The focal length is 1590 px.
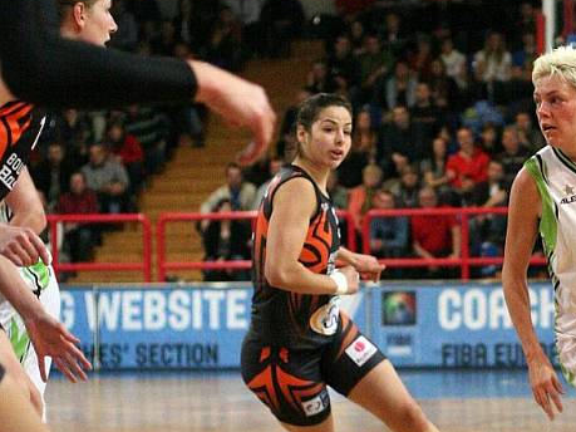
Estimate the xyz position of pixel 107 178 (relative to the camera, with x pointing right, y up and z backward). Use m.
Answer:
(-2.35, 0.48, -20.80)

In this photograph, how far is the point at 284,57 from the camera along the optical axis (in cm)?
2544

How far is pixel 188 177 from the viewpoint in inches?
924

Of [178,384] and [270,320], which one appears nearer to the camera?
[270,320]

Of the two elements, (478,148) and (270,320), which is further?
(478,148)

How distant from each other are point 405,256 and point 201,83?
46.8ft

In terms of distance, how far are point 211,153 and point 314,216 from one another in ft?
57.8

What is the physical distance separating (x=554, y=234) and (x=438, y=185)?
465 inches

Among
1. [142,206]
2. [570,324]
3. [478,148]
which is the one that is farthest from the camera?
[142,206]

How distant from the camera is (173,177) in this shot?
23472mm

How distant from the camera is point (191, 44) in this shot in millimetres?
24869

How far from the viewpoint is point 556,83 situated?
5675 mm

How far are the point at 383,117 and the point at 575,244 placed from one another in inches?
599

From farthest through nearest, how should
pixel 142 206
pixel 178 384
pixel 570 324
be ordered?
pixel 142 206, pixel 178 384, pixel 570 324

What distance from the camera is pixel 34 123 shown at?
5.24m

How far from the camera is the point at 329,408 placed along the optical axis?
21.5 ft

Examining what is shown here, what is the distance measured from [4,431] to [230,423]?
28.6ft

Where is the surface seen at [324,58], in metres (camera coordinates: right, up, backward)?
(0.54, 2.33, -23.52)

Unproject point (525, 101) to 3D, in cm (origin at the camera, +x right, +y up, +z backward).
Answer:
(298, 145, -1987)

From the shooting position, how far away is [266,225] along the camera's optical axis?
652cm

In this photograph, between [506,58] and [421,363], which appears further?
[506,58]

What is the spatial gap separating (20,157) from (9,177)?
3.0 inches

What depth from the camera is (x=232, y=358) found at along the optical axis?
17.0 metres
